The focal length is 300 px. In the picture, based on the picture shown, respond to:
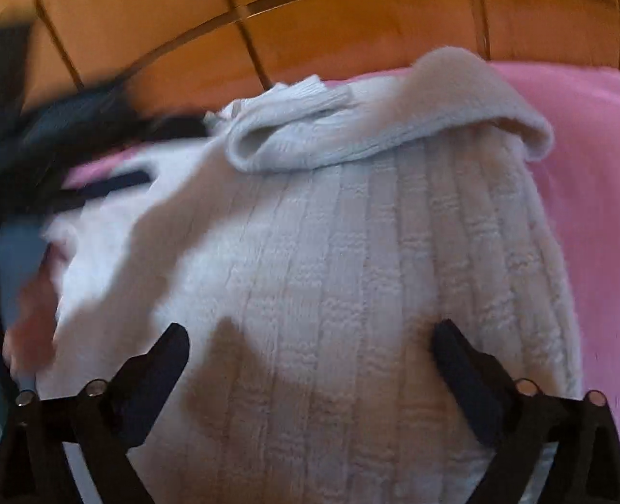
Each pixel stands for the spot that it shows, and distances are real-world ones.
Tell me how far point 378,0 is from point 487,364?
504mm

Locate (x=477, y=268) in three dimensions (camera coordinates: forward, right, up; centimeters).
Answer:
(11.3, 7.2, -0.7)

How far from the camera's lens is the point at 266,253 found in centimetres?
15.1

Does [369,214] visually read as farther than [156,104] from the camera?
No

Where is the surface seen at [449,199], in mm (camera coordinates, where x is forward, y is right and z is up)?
(140, 72, 27)

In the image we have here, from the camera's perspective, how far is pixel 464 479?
0.220 feet

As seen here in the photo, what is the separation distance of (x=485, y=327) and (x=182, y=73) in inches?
21.98

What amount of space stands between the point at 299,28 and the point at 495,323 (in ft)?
1.591

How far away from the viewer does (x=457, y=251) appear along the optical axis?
12.3 cm

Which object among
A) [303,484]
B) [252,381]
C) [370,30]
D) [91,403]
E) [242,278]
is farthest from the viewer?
[370,30]

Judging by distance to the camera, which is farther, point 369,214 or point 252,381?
point 369,214

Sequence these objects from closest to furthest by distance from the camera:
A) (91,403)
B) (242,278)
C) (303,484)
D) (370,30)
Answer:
(91,403) → (303,484) → (242,278) → (370,30)

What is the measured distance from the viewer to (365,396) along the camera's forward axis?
0.099 m

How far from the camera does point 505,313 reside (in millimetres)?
98

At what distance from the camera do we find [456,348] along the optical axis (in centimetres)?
8.7

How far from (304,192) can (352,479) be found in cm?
14.8

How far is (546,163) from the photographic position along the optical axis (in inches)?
7.34

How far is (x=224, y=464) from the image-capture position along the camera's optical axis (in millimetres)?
89

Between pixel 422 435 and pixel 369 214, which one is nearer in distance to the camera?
pixel 422 435

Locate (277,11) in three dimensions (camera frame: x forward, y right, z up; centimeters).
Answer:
(35.4, -5.0, 37.5)

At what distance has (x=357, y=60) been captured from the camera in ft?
1.390

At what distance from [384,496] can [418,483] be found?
1.2 cm

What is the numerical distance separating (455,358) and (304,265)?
0.263 feet
